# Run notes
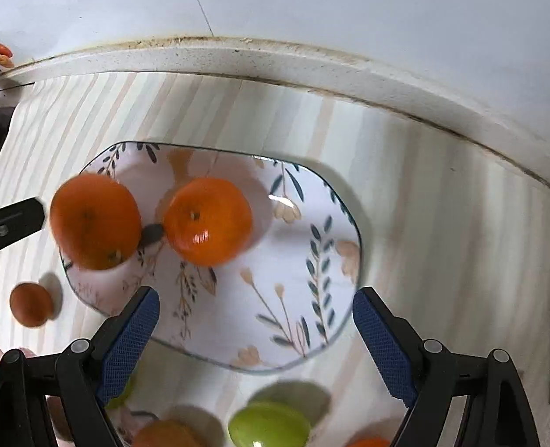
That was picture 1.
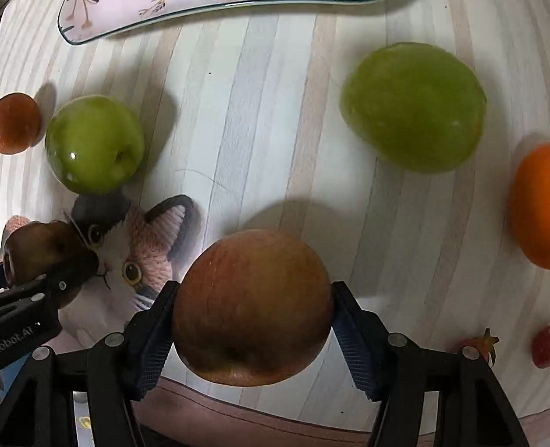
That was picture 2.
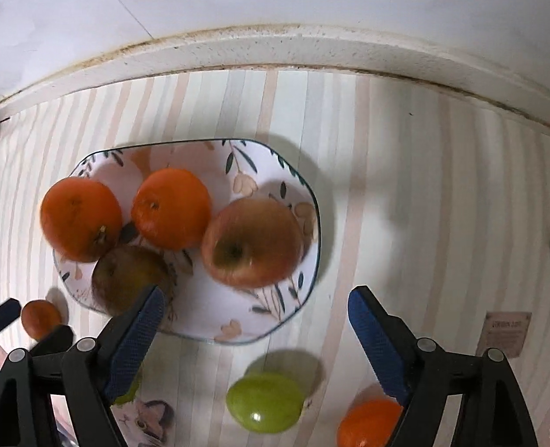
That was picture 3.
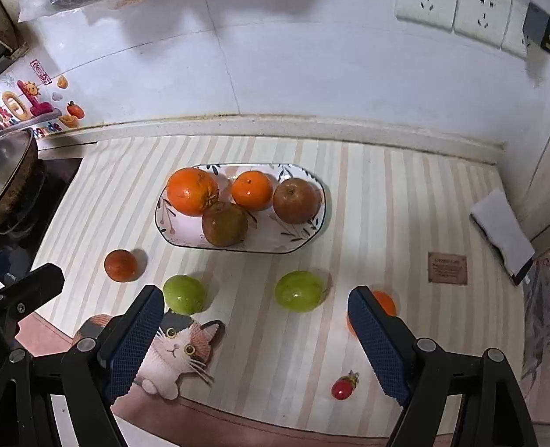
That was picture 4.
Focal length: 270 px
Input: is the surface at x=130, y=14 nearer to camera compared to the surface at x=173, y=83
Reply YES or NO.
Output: YES
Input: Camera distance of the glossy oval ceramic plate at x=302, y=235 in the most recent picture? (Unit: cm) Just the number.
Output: 38.3
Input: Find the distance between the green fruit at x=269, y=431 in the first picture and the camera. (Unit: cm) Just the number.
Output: 14.7
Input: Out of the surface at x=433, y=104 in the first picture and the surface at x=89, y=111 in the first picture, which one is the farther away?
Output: surface at x=89, y=111 in the first picture
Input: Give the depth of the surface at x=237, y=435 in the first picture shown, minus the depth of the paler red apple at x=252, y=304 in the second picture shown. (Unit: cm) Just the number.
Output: 7.4
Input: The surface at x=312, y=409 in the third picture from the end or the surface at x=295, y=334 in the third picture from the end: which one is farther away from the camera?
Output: surface at x=312, y=409 in the third picture from the end
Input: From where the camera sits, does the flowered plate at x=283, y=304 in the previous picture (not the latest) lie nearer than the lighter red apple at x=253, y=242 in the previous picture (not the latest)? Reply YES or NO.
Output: NO
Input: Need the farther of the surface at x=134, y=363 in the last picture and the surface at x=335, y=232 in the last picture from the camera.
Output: surface at x=335, y=232 in the last picture
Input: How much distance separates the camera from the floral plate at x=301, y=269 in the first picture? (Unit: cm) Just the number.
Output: 20.0
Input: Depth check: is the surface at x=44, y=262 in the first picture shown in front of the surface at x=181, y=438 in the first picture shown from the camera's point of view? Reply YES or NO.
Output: NO
